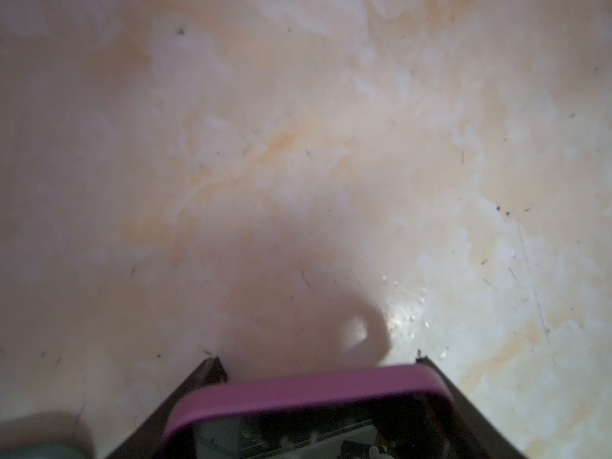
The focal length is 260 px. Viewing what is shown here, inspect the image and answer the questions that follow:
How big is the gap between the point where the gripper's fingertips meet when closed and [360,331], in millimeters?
26

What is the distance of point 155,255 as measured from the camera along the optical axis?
0.312 ft

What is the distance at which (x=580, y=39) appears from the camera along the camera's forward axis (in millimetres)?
109

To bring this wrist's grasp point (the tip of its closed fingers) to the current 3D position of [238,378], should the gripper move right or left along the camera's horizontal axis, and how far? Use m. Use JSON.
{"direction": "left", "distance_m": 0.029}

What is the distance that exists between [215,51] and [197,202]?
0.051m

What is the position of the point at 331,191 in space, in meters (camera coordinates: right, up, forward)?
(0.010, 0.014, 0.101)

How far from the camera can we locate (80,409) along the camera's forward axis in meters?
0.096

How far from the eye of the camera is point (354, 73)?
9.9 cm

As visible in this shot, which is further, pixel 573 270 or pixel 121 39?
pixel 573 270

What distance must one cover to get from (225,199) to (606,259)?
17.9 centimetres

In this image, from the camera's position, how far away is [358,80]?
99 millimetres

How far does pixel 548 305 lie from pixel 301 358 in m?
0.118

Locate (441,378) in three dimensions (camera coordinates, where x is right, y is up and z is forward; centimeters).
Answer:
(4.3, -4.4, 8.0)

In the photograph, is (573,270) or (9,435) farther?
(573,270)

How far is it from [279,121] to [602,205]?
0.507ft

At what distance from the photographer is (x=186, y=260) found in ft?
0.316

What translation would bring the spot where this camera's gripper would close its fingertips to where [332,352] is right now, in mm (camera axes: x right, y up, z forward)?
(8, 3, 11)

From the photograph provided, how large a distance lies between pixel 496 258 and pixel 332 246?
7.5 cm

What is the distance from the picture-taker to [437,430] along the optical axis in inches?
3.01

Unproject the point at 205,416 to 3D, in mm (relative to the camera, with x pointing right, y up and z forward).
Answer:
(-25, -44, 66)

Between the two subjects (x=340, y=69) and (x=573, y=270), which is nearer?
(x=340, y=69)

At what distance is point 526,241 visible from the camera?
0.373 feet

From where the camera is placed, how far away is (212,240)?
0.318 ft

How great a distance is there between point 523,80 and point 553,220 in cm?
6.0

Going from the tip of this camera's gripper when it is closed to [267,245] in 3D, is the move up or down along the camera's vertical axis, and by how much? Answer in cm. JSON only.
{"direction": "up", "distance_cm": 4.4}
